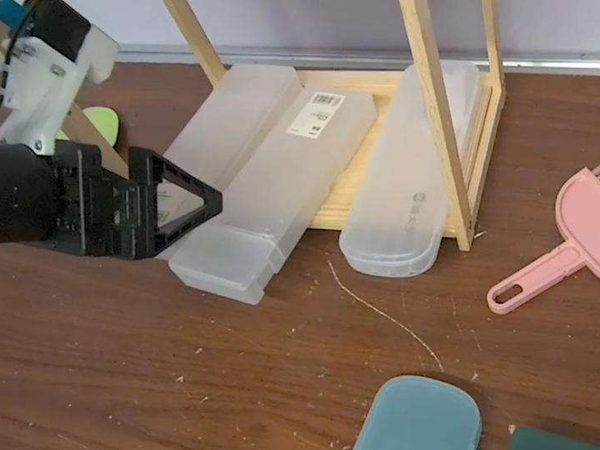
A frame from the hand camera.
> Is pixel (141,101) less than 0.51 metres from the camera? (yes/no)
no
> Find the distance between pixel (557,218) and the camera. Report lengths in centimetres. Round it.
about 42 centimetres
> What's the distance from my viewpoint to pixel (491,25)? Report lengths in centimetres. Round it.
about 49 centimetres
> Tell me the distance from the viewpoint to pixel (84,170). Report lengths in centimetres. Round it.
about 41 centimetres
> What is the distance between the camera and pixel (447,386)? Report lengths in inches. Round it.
about 14 inches
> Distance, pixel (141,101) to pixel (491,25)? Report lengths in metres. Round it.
about 0.44 metres
